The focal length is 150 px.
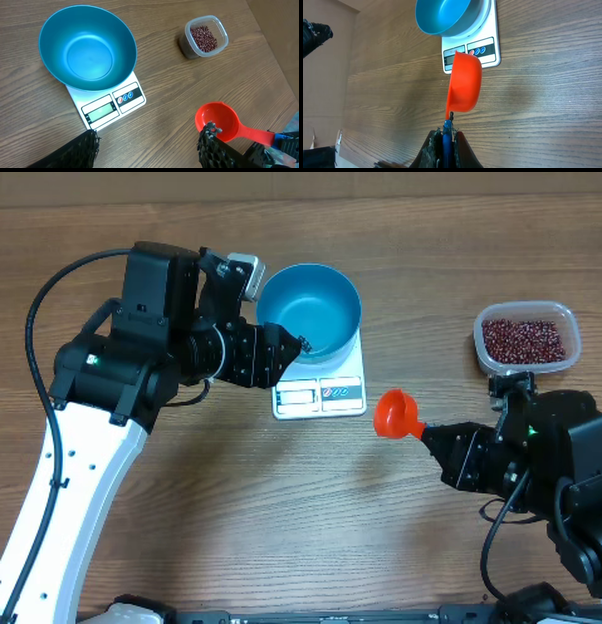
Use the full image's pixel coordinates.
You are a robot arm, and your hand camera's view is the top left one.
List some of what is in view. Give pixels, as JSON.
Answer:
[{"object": "clear tub", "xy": [205, 38]}]

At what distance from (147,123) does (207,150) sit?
31.5 centimetres

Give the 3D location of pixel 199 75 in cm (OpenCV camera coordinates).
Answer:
(16.5, -3.2, 50.5)

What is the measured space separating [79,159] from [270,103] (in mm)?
784

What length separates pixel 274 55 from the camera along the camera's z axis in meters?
0.744

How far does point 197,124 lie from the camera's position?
0.251 metres

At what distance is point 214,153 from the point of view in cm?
7.8

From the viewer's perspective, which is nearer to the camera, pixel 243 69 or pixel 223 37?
pixel 223 37

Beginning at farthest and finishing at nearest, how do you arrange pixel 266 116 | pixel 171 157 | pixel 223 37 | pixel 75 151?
1. pixel 266 116
2. pixel 223 37
3. pixel 171 157
4. pixel 75 151

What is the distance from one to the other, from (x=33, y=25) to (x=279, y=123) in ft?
2.990

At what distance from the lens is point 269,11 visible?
698mm

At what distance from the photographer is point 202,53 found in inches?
16.98

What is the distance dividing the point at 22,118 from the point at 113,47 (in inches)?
9.01

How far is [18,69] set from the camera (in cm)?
30.3

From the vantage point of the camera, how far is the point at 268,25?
0.720 meters

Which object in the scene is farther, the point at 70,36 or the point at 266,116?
the point at 266,116

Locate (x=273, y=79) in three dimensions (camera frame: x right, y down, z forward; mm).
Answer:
(572, -23, 693)

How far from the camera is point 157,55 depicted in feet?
1.484
